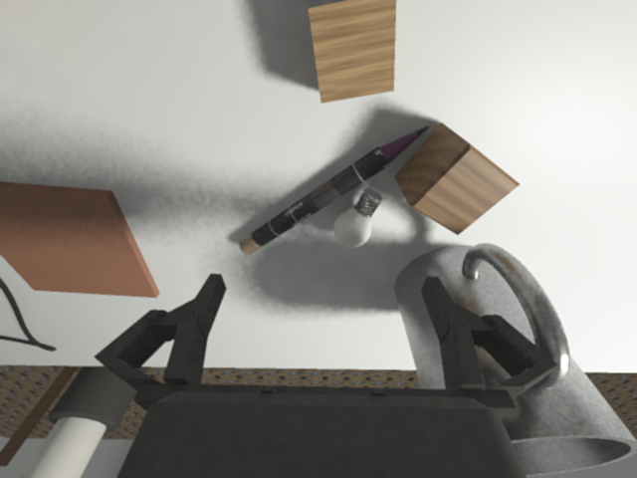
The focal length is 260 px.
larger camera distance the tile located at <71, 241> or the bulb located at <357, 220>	tile
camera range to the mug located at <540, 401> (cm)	10.5
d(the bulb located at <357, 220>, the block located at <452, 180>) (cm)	5.1
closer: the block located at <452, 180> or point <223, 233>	block located at <452, 180>
